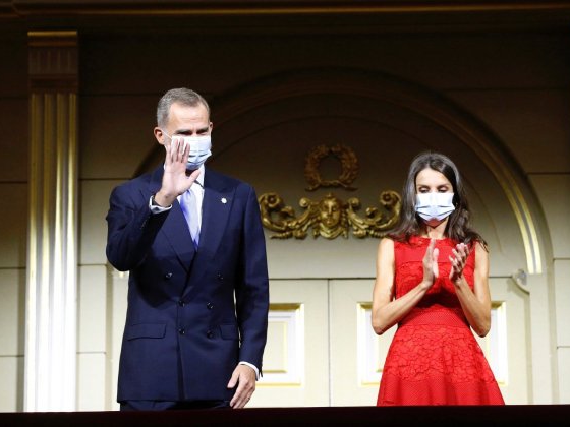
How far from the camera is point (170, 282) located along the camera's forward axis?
7.47 m

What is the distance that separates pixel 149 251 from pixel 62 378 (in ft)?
13.7

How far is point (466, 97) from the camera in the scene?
12.0 meters

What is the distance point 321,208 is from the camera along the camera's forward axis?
12.1 m

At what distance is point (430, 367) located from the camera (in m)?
8.44

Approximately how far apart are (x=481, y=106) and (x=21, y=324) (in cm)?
231

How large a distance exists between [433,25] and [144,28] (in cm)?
131

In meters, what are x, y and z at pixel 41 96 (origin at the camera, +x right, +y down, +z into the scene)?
(-1.10, -0.53, 11.87)

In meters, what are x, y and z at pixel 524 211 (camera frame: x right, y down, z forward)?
(1.09, -0.01, 12.02)

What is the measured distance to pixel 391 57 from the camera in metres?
12.1

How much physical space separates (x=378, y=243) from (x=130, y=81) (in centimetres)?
136

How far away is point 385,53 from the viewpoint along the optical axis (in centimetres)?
1210

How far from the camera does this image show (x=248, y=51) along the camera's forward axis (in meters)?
12.1

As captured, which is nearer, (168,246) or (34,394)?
(168,246)

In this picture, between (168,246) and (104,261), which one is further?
(104,261)

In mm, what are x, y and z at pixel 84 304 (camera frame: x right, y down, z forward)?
(-893, 407, 11788)

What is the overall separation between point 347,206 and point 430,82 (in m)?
0.68

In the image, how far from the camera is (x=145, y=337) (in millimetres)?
7390

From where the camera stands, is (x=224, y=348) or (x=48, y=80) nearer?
(x=224, y=348)

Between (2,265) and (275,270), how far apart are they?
124cm

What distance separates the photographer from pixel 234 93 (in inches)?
480
